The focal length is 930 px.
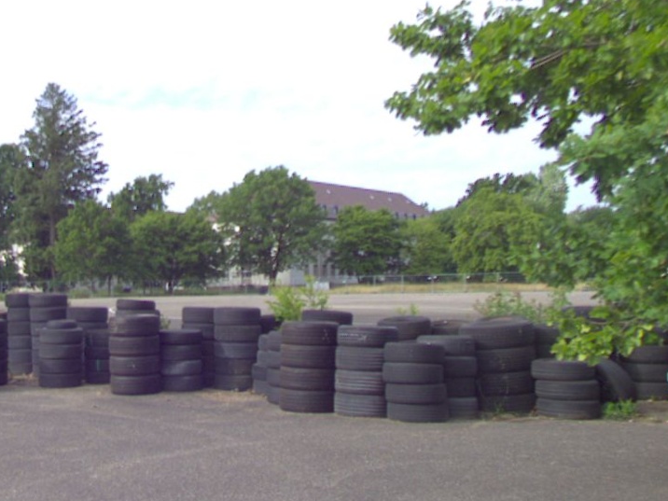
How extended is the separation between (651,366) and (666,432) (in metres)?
2.30

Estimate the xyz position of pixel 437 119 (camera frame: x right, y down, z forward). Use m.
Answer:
(0.53, -0.69, 5.36)

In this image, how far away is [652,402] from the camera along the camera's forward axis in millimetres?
11585

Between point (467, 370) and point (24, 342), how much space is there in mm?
7287

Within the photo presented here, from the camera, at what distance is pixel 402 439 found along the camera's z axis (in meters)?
8.68

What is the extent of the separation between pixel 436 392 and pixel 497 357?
120 cm

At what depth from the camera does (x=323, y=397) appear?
35.2ft

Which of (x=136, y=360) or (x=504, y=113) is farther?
(x=136, y=360)

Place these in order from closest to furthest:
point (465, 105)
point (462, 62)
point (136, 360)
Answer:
1. point (465, 105)
2. point (462, 62)
3. point (136, 360)

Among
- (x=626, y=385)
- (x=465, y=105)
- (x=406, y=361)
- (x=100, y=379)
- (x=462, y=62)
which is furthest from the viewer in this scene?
(x=100, y=379)

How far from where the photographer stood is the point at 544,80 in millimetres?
5803

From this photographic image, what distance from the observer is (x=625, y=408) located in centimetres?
1059

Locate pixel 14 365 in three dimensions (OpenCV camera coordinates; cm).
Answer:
(-509, 179, 1422)

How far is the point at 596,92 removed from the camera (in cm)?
605

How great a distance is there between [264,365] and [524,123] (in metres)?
6.90

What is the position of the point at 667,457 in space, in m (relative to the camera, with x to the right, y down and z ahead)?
(2.58, 1.62, 8.13)

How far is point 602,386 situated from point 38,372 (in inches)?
312

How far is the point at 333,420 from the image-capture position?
1005 centimetres

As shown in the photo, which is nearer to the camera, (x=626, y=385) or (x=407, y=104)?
(x=407, y=104)

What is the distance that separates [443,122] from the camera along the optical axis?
17.6 ft

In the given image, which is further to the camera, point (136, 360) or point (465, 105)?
point (136, 360)

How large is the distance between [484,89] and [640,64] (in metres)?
0.76

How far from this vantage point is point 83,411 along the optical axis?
1035 cm
